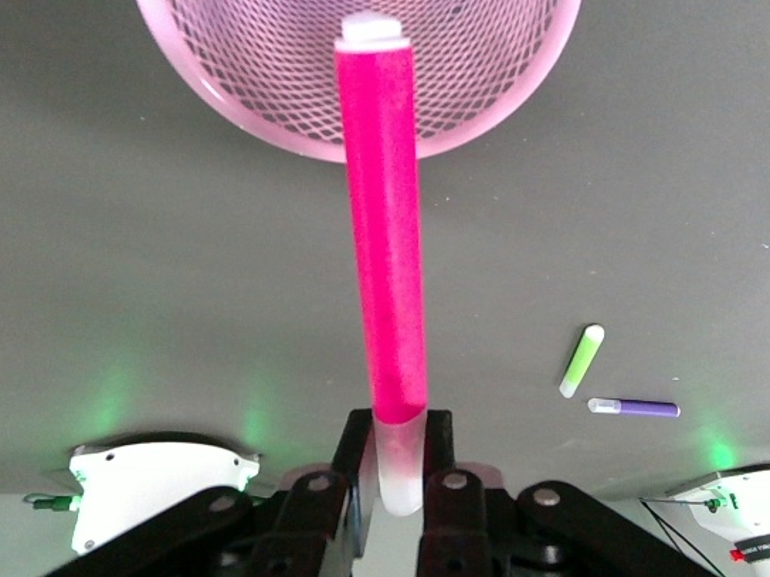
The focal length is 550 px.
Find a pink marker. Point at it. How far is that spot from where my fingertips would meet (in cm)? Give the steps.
Where the fingertips would meet: pixel (402, 466), depth ≈ 16.4 cm
Pink marker: pixel (373, 60), depth ≈ 9.3 cm
Forward = object depth - fingertip depth = 9.3 - 16.4 = -7.1 cm
Right of the fingertips ≈ 0.0 cm
Down from the fingertips ≈ -9.6 cm
Straight-line distance = √(forward² + right² + down²) = √((-7.1)² + 0.0² + (-9.6)²) = 11.9 cm
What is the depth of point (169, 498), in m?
0.525
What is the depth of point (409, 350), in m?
0.129
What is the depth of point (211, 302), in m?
0.368
